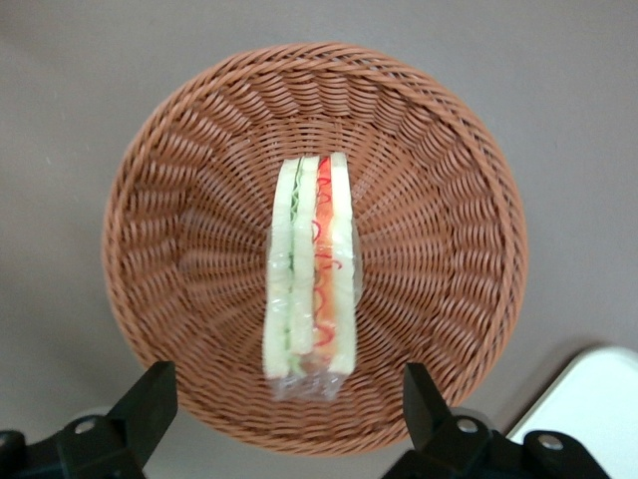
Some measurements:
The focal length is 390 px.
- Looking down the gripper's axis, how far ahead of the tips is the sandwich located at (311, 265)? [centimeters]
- 6.5 cm or so.
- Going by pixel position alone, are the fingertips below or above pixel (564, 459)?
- The fingertips appear above pixel (564, 459) in the image.
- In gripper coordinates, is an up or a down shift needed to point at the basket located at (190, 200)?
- In the tool frame, the vertical direction toward the basket located at (190, 200) is up.
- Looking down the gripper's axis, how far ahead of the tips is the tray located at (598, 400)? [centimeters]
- 15.0 cm or so.
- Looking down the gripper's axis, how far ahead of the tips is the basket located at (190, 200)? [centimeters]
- 15.4 cm or so.
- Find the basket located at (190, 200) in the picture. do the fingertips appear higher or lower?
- The fingertips are lower in the picture.
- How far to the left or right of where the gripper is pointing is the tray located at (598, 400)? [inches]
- 9.9 in to the right to line up with the tray located at (598, 400).
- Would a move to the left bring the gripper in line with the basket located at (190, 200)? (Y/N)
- Y
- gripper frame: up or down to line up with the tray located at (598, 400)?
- To aim directly at the tray located at (598, 400), the end effector must shift, in its own frame, down.
